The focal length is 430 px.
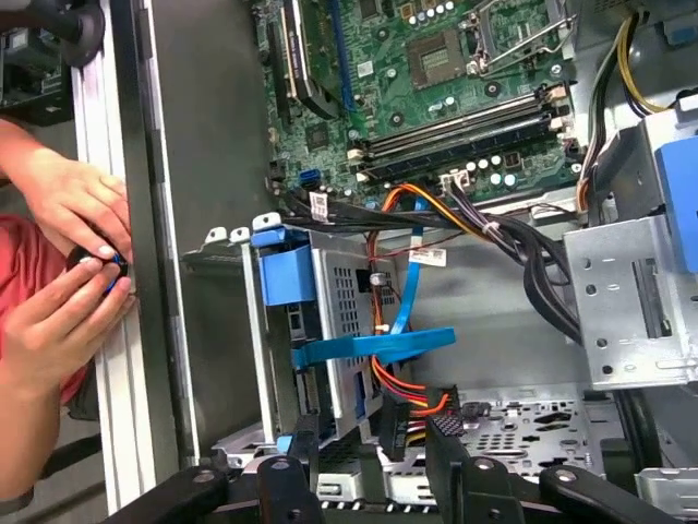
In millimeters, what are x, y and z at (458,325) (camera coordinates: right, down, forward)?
(89, 46, 342)

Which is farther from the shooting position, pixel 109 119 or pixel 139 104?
pixel 109 119

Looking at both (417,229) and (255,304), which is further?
(417,229)

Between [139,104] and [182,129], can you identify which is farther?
[182,129]

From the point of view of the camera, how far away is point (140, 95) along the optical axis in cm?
24.8

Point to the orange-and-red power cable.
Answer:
[397, 409]

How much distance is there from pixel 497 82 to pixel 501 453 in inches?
9.99

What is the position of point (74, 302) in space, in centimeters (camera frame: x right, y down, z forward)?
(-26.8, 3.5, 42.3)

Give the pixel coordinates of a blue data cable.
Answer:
(371, 347)

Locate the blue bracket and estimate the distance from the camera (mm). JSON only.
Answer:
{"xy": [287, 274], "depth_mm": 222}

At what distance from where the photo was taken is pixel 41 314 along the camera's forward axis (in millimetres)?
418

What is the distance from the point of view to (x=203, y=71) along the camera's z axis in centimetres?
31.2

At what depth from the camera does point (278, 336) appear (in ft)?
0.749

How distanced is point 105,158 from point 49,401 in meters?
0.291

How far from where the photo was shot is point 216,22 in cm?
34.3

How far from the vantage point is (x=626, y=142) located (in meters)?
0.176

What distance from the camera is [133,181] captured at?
0.246 metres

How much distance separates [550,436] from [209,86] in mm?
321

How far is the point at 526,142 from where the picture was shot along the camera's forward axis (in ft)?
1.011

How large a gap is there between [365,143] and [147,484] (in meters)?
0.428
